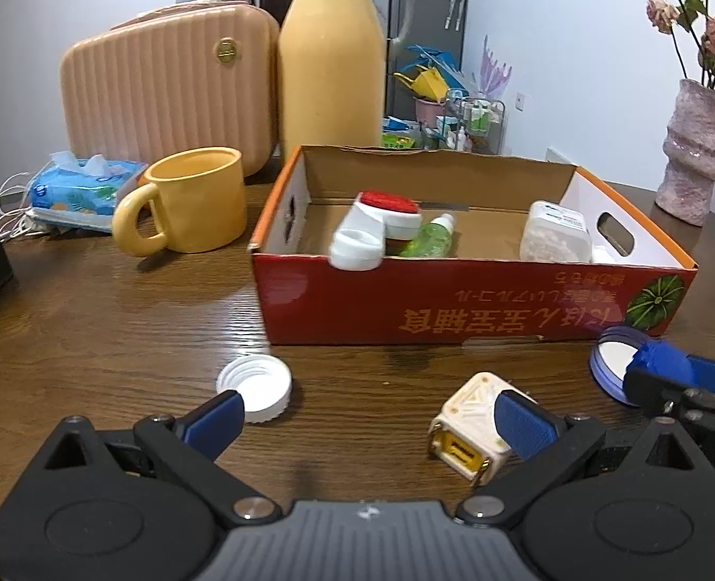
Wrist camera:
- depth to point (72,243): 37.2 cm
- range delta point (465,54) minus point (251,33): 204.1 cm
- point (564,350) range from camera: 25.1 cm
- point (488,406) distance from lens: 17.7 cm
